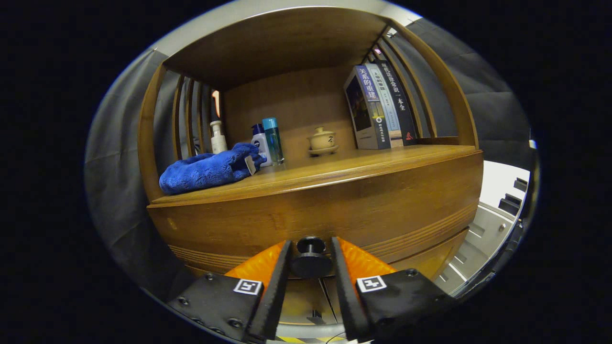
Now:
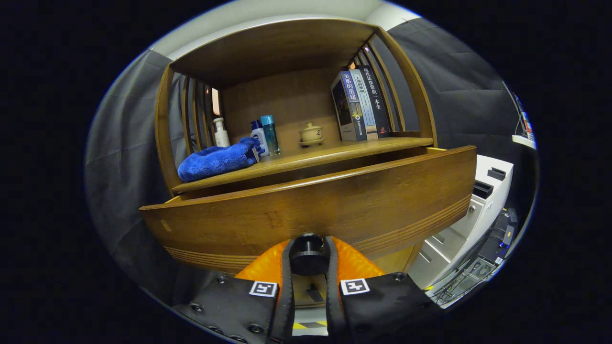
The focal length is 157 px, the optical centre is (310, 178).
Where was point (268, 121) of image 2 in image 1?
[271, 125]
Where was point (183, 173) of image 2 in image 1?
[163, 184]
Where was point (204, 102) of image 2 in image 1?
[200, 104]
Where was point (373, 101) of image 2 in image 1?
[396, 100]
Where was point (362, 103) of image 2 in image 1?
[383, 102]
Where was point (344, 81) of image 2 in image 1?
[360, 77]
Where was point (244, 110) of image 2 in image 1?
[247, 113]
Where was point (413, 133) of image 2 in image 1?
[448, 139]
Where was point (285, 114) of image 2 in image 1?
[292, 117]
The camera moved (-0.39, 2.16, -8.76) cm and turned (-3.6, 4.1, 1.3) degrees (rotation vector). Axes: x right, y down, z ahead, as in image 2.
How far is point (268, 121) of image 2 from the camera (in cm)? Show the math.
Match in image 1: (271, 125)
Lens distortion: too large to triangulate
Depth ~ 47.3 cm
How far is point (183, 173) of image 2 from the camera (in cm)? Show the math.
Match in image 1: (163, 184)
Lens distortion: too large to triangulate
Depth ~ 25.6 cm
